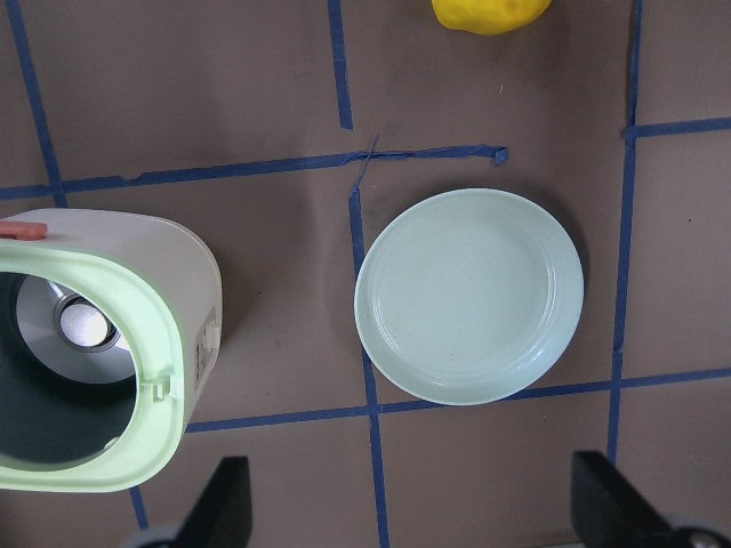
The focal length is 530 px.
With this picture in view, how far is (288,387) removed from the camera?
1.645 feet

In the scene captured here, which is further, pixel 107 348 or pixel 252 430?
pixel 252 430

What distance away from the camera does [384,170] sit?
44.6 cm

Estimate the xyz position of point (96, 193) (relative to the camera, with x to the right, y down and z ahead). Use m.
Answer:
(-0.231, -0.064, 0.440)

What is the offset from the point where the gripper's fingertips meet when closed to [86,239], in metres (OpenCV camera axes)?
(-0.188, -0.079, 0.167)

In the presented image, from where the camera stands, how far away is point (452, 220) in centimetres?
45.0

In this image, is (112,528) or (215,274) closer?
(215,274)

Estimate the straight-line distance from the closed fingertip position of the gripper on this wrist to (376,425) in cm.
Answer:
37.0

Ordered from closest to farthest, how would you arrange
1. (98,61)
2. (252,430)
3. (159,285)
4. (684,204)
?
(159,285) → (98,61) → (684,204) → (252,430)

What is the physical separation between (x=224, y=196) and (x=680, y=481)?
0.54m

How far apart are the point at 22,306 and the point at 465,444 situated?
0.41 m

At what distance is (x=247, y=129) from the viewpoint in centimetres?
43.1

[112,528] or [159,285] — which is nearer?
[159,285]

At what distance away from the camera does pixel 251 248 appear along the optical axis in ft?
1.51

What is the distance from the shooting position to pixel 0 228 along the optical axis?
12.08 inches

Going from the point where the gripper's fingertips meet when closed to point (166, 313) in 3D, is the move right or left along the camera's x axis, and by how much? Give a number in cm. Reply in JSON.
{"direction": "left", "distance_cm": 13.3}

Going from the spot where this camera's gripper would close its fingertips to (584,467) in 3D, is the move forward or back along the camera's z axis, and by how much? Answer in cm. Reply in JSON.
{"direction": "back", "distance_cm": 2.1}

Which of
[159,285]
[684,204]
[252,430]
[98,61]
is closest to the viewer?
[159,285]

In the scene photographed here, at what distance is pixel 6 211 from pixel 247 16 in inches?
10.20

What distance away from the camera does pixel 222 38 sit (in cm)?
41.0

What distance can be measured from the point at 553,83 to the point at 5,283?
45.7 cm

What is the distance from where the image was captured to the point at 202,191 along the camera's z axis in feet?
1.46

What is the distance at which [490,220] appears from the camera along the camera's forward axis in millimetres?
451

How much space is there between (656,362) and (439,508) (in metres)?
0.26

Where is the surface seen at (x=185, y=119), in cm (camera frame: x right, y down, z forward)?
(-15.1, -12.2, 42.7)

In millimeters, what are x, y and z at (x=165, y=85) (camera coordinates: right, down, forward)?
(-164, -147, 418)

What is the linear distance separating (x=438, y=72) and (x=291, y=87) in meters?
0.12
